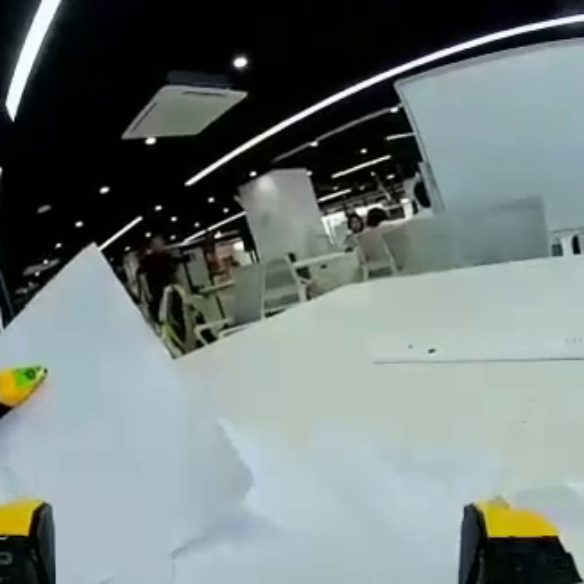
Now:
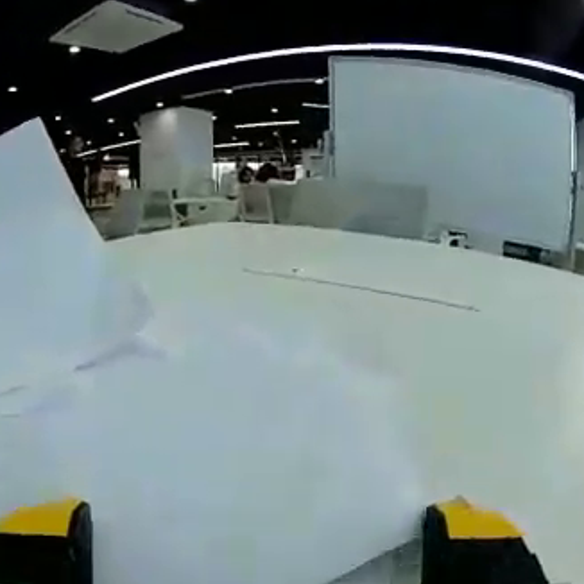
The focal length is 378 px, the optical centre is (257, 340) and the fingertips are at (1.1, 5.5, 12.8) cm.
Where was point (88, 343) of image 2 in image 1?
[185, 519]
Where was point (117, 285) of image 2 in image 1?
[207, 436]
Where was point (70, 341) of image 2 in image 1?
[164, 517]
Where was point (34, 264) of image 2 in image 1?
[115, 423]
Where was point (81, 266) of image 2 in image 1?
[166, 416]
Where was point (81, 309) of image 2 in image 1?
[172, 477]
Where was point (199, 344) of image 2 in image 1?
[316, 494]
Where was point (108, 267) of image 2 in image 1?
[194, 413]
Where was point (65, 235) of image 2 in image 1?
[144, 379]
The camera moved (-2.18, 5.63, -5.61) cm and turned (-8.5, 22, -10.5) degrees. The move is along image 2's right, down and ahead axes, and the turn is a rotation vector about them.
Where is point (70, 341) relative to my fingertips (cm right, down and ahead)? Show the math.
Match in image 1: (164, 517)
Lens distortion: significant, but it mostly cancels in the depth
Without the rotation = (164, 517) rotated by (8.5, -22, 10.5) degrees = (-37, 444)
Disparity in x = -37 − 70 = -107 px
Pixels from centre = -37 − 257 = -294 px
Depth = (focal length × move right − pixels from centre × move ahead) / disparity = (378 × (-2.18) − (-294) × (-5.61)) / (-107) = (-824.04 − 1649.34) / (-107) = -2473.38 / (-107) = 23.1 cm
Right of the camera ≈ -12.4 cm
Down from the camera ≈ 0.1 cm
From the fingertips = (right, down, depth) − fingertips = (-12.4, 0.1, 23.1) − (1.1, 5.5, 12.8) = (-13.5, -5.4, 10.3) cm
Between the fingers? no
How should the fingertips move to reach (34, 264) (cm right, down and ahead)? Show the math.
Match in image 1: (115, 423)
Lens distortion: too large to triangulate
Estimated depth ≈ 25.7 cm
Right of the camera ≈ -17.5 cm
Down from the camera ≈ -6.0 cm
From the fingertips = (right, down, depth) − fingertips = (-17.5, -6.0, 25.7) − (1.1, 5.5, 12.8) = (-18.6, -11.5, 12.9) cm
Between the fingers? no
